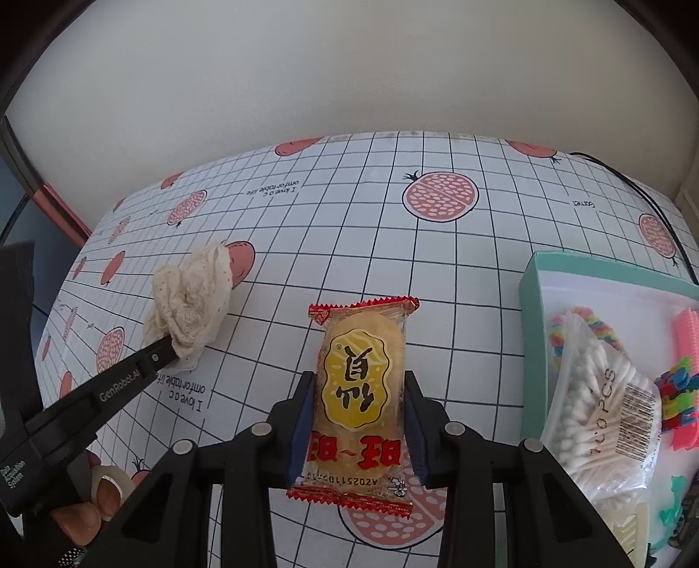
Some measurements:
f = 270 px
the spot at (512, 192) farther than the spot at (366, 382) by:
8.5 cm
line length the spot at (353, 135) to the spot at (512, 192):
20.0 cm
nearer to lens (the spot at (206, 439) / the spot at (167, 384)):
the spot at (206, 439)
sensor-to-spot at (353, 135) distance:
28.1 cm
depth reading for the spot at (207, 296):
15.1 cm
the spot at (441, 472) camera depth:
6.3 cm
